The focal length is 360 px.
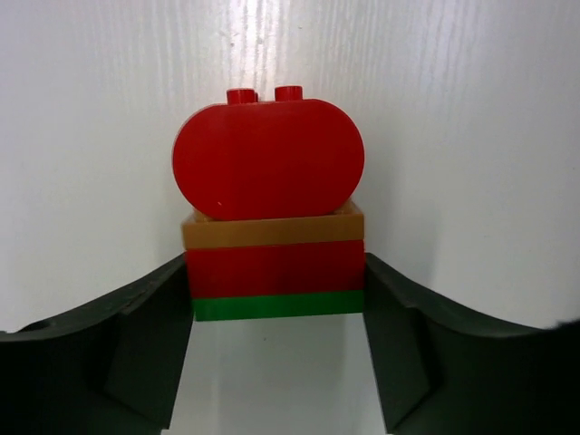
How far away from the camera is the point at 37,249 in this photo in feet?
0.51

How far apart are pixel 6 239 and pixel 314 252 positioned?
0.445 feet

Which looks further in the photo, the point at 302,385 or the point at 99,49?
the point at 302,385

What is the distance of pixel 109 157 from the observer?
0.14 meters

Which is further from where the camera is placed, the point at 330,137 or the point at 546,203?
the point at 546,203

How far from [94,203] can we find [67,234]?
0.064 feet

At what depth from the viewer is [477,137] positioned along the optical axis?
0.472 ft

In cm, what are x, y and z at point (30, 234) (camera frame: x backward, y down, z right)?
(-15.3, 0.7, -11.4)

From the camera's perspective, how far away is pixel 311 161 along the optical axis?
115 millimetres

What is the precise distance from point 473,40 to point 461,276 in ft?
0.32

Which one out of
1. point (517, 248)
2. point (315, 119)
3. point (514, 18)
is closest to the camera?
point (315, 119)

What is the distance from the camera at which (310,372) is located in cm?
17.2

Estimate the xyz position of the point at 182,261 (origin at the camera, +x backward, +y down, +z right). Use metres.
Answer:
(-0.134, 0.016, -0.042)

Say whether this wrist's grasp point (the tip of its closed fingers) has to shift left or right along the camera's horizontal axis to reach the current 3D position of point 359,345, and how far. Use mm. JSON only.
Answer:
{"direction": "right", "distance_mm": 38}

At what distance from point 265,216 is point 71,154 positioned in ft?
0.29

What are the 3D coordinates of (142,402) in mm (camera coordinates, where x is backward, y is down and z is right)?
(-96, 50, -41)

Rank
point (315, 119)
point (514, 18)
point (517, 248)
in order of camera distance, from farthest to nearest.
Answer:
1. point (517, 248)
2. point (514, 18)
3. point (315, 119)

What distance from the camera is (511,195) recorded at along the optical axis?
15.0 cm

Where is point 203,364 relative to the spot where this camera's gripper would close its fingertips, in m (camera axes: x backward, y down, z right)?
(-0.021, 0.052, -0.037)

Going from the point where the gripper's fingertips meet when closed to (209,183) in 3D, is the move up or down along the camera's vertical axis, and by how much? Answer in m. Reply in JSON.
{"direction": "up", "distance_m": 0.030}

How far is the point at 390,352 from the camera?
0.347ft

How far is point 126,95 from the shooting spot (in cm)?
13.9

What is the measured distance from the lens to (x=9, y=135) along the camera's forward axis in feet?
0.47

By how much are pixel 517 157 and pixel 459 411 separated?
0.12m

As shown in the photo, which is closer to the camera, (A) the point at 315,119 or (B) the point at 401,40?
(A) the point at 315,119

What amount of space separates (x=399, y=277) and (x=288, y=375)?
0.09m

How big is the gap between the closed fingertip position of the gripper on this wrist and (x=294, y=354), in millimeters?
52
